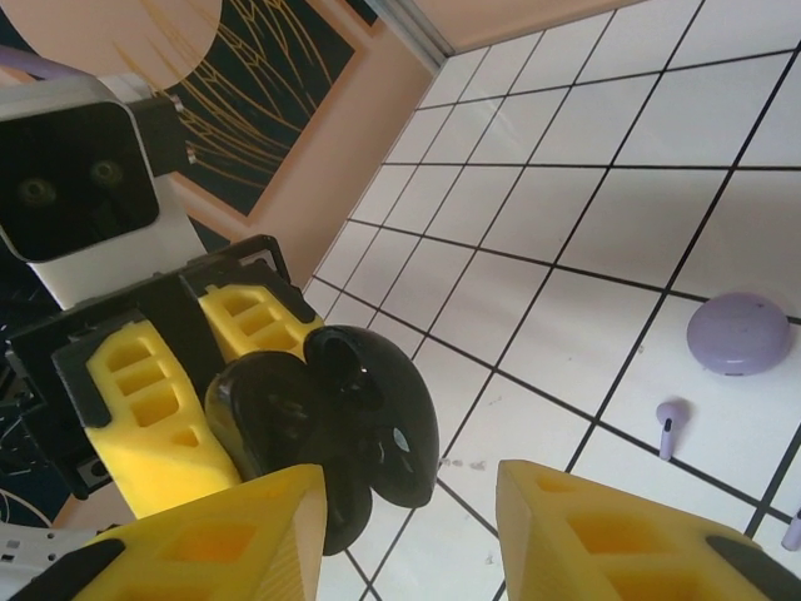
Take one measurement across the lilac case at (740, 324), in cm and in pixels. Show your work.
Actual size: about 4.8 cm
Edge pixels: (740, 292), (740, 374)
Size in pixels = 374 - 292 = 82 px
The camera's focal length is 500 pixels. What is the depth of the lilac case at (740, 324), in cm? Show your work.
Depth = focal length * actual size / size in pixels = 500 * 4.8 / 82 = 29.3 cm
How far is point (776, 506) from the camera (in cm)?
24.0
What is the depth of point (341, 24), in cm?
74.1
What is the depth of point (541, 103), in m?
0.536
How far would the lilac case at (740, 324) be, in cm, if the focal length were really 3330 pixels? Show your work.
Depth = focal length * actual size / size in pixels = 3330 * 4.8 / 82 = 194.9 cm
